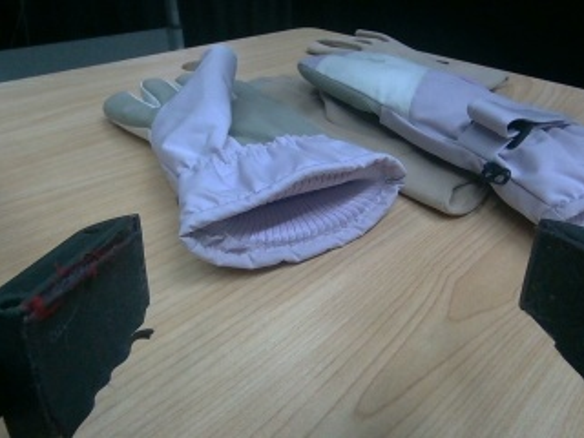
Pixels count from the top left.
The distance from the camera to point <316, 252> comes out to 19.3 cm.
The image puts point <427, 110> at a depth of 24.6 cm.
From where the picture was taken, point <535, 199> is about 18.9 cm away.
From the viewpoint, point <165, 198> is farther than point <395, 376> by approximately 9.5 cm.
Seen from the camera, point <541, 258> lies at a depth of 8.2 cm.
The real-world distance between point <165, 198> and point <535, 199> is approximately 19.9 cm.
